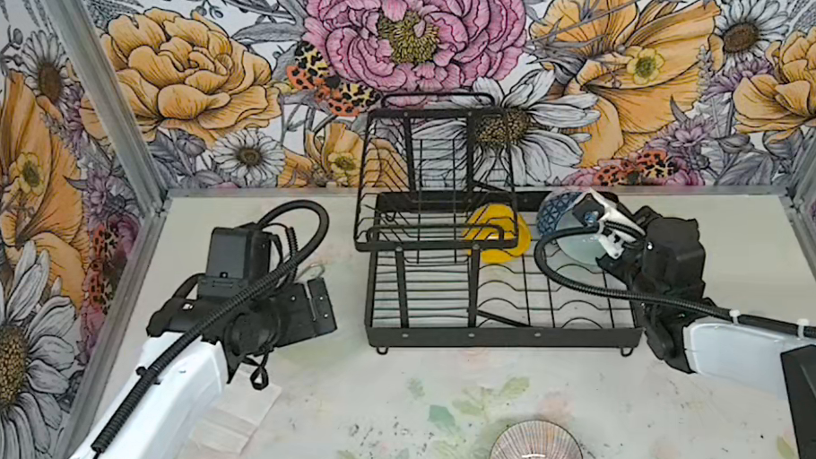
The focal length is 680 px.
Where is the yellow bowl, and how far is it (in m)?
(498, 225), 0.824 m
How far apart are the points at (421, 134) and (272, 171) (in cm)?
29.2
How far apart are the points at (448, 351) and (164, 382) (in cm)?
54.6
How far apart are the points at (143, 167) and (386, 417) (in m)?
0.640
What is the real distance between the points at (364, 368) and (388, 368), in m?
0.036
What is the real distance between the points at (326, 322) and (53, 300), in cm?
45.5
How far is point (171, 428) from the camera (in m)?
0.517
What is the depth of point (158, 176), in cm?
124.3
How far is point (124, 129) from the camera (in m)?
1.135
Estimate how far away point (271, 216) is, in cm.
76.4
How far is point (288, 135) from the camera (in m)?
1.188
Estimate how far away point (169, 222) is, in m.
1.199
